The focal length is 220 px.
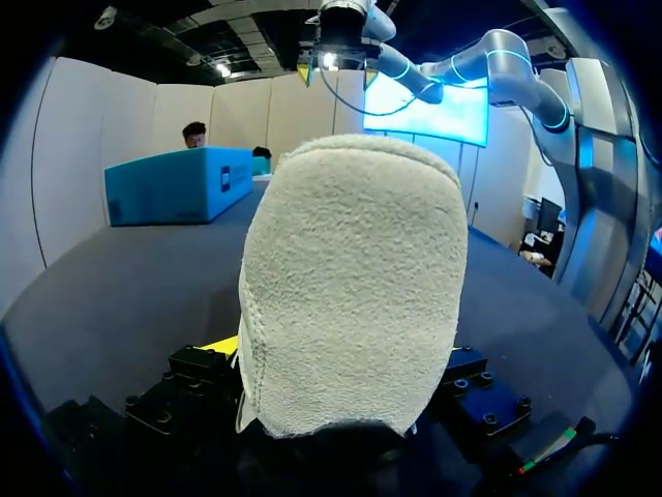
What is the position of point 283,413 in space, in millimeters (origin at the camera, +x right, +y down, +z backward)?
(-11, 40, -43)

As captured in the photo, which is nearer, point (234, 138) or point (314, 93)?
point (314, 93)

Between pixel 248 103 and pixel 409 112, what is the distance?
1.798m

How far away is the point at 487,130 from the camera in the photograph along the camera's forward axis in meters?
1.090

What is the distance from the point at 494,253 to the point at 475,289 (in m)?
0.204

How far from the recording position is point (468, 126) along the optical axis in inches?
46.31

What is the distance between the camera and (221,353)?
68 mm

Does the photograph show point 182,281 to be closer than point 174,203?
Yes

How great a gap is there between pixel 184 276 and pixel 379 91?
79.02 inches

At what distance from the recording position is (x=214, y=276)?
0.682 feet

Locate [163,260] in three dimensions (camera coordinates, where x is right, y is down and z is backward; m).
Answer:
(-0.212, 0.009, -0.223)

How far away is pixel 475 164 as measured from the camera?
191.6cm

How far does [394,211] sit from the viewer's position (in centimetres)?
4.1

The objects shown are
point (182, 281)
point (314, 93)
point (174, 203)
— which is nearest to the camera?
point (182, 281)

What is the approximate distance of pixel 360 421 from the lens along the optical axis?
4.3cm

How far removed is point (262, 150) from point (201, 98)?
1369mm

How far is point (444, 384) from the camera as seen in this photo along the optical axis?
0.056 meters

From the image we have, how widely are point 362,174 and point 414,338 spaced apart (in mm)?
37

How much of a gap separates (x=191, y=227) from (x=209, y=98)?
9.084ft

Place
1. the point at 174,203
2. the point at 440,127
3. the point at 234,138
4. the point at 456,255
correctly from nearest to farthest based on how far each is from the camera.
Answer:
the point at 456,255
the point at 174,203
the point at 440,127
the point at 234,138

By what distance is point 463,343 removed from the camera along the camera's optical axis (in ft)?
0.475

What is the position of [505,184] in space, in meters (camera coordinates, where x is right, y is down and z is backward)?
(2.142, -0.837, -1.924)

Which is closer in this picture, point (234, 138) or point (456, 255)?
point (456, 255)
